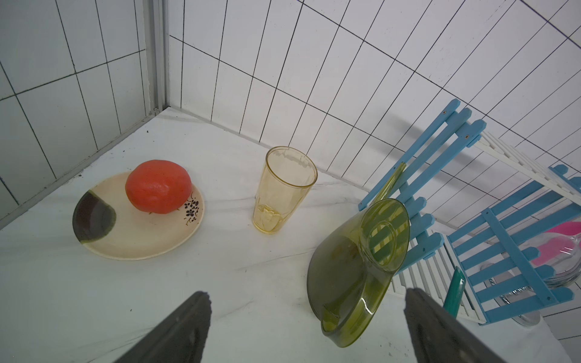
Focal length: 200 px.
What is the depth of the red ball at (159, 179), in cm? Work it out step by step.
Physical size ~ 7.2 cm
Endpoints: (155, 212), (162, 160)
Apparent size = sqrt((162 - 155)**2 + (212 - 160)**2) = 52 px
Depth = focal length * physical size / apparent size = 200 * 7.2 / 52 = 27.7 cm
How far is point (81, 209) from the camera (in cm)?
26.8
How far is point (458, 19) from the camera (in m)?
0.377
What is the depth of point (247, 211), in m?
0.385
